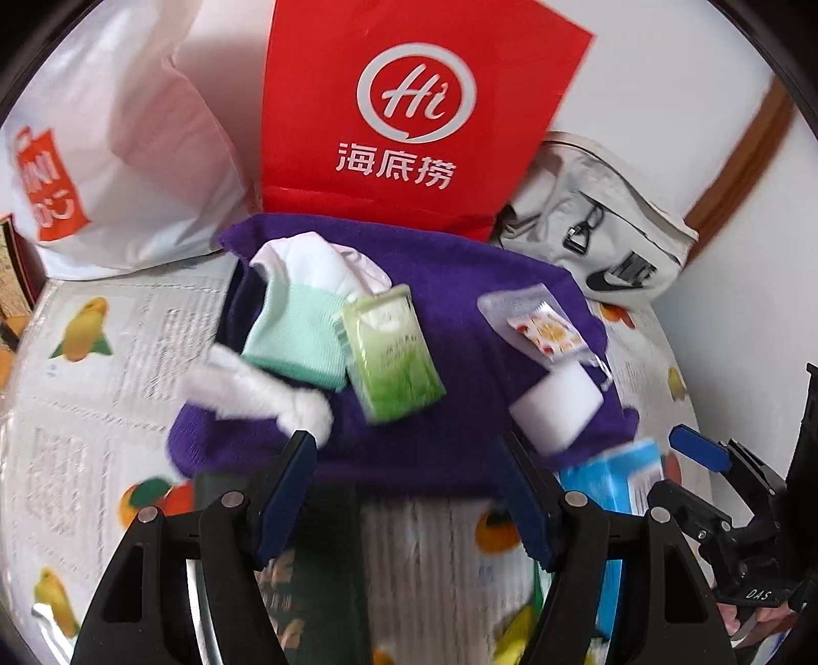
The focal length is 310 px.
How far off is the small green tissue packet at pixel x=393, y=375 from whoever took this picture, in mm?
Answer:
Somewhere near 188 millimetres.
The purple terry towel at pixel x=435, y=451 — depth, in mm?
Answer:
It's 206 millimetres away.
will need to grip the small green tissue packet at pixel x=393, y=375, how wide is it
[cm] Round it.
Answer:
Probably around 5 centimetres.
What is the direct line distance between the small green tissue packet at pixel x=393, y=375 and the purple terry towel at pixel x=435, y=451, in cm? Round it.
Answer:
Estimated: 6 centimetres.
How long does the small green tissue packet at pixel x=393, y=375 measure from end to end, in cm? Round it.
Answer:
I'd say 8 centimetres.
